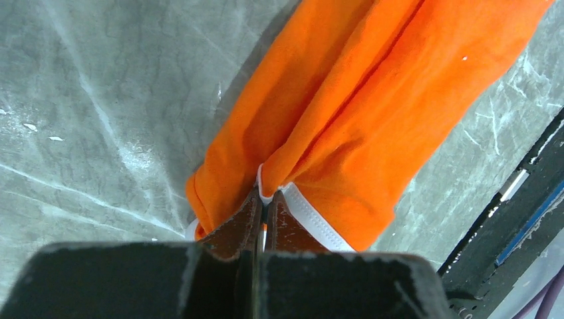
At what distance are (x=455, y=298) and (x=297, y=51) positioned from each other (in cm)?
29.0

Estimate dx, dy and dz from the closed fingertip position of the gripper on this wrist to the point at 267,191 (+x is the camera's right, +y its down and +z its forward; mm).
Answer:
(0, -4, -21)

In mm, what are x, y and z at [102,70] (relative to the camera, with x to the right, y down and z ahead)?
(-71, -36, 112)

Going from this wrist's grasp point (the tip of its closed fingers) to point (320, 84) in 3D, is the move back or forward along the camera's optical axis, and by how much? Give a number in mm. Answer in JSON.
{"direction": "back", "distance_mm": 20}

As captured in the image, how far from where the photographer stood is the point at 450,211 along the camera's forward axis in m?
0.226

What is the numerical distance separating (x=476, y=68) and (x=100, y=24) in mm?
166

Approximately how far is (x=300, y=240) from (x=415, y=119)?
0.099m

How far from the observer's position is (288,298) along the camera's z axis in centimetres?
3.0

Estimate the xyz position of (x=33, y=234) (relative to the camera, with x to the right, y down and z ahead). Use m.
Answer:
(-0.115, 0.034, 0.132)

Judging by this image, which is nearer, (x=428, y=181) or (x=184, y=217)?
(x=184, y=217)

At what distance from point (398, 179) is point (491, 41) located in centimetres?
8.0

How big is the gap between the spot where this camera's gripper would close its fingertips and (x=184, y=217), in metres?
0.048

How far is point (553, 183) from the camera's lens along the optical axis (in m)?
0.251

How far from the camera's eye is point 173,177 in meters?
0.141

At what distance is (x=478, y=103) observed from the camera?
183 millimetres

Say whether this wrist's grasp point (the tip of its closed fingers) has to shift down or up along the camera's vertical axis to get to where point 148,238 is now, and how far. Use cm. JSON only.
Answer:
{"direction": "down", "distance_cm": 2.4}

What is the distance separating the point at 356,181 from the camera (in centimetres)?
14.9

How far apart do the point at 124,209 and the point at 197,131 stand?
54 millimetres

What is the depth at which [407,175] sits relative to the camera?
0.541 ft

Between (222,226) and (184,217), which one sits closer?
(222,226)

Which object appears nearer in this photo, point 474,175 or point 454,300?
point 474,175

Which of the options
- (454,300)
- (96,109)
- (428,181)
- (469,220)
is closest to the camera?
(96,109)

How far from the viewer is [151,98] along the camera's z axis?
0.122m

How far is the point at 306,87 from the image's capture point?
0.129m

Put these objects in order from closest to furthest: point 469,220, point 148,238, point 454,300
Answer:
1. point 148,238
2. point 469,220
3. point 454,300

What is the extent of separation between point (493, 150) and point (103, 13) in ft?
0.819

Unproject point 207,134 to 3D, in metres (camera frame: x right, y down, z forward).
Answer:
(-0.035, -0.013, 0.137)
